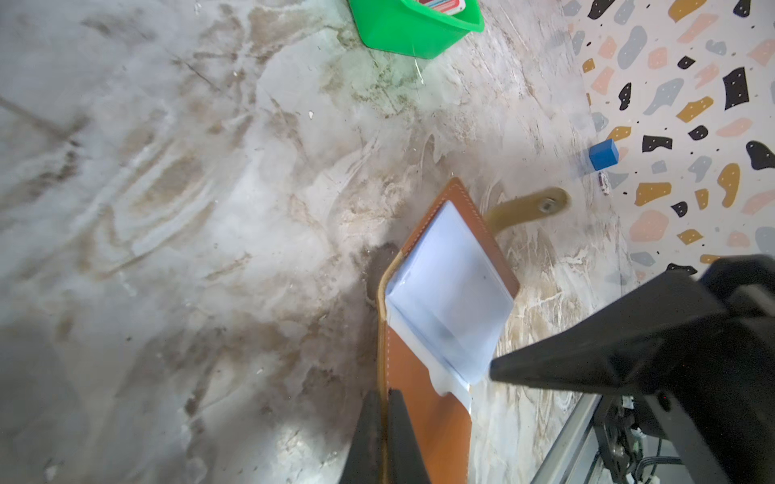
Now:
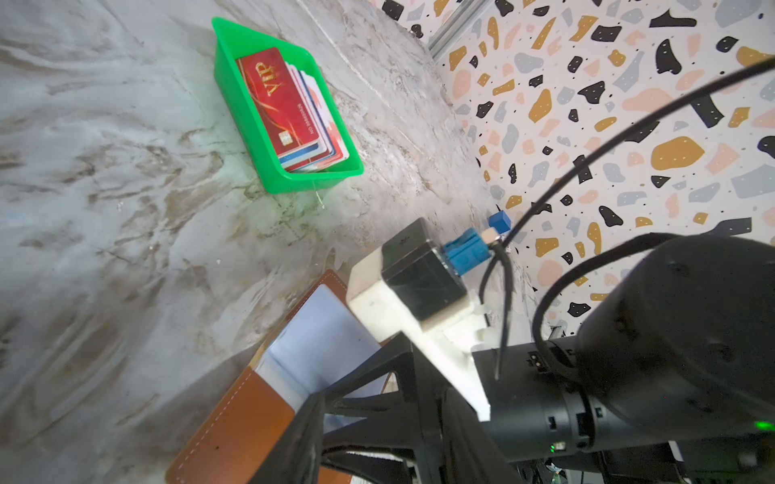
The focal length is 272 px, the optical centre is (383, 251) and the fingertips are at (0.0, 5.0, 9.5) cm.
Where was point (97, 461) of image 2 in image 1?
[186, 314]
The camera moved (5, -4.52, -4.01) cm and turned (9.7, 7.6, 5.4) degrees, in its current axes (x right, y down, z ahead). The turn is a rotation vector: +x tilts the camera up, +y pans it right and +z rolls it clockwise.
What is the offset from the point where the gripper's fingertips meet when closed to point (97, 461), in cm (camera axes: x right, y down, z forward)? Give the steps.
Same point in image 1: (186, 314)
Lens distortion: small, but non-square pixels can throw off triangulation
Depth ≈ 12.4 cm
Right of the camera ≈ -13.1 cm
Down from the camera ≈ 9.0 cm
From the fingertips = (right, down, depth) - fingertips = (-13.1, 9.0, 12.4) - (0.0, 5.0, 9.5) = (-13.1, 4.0, 2.9) cm
Would closing now pinch that exact spot? no
